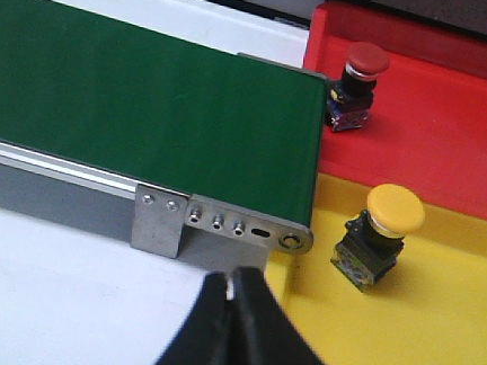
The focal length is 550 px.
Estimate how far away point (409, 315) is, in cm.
39.2
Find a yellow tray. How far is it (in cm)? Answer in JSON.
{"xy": [467, 347], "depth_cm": 38.3}
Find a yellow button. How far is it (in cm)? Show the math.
Position in the image: (395, 208)
Edges: (387, 184), (404, 235)
Span in pixels = √((404 - 387)² + (235 - 184)²) = 54 px
Physical span ≈ 3.7 cm
Depth = focal length × physical span / span in pixels = 550 × 3.7 / 54 = 37.7 cm
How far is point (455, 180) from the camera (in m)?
0.49
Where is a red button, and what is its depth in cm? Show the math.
Position in the image: (366, 58)
Edges: (347, 58), (388, 58)
Span in pixels = 388 - 347 = 41 px
Physical span ≈ 3.4 cm
Depth = focal length × physical span / span in pixels = 550 × 3.4 / 41 = 45.6 cm
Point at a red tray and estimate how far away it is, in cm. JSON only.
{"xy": [479, 125], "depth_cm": 54.8}
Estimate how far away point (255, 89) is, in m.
0.42
